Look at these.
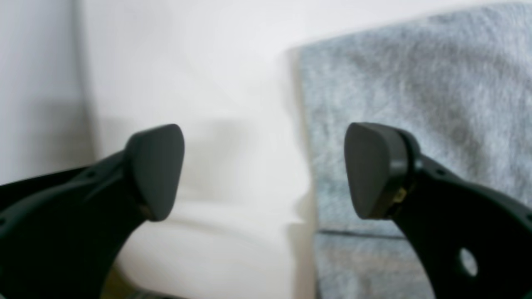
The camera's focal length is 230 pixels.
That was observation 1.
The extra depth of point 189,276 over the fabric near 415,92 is 4.5 inches.
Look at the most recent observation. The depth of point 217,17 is 8.2 inches.
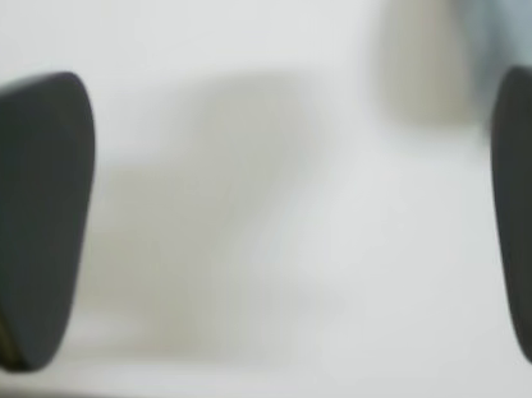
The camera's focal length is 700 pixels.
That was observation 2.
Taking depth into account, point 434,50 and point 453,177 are 1.4 inches apart.
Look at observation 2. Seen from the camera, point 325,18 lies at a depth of 7.2 inches.
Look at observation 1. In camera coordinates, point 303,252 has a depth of 8.8 inches.
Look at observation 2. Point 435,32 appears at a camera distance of 6.9 inches.
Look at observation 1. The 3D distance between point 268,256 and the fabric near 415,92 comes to 8.0 inches.
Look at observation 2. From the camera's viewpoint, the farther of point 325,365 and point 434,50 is point 325,365.
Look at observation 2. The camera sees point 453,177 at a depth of 7.3 inches.
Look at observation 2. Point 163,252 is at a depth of 9.0 inches.
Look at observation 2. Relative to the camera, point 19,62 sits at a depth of 8.8 inches.
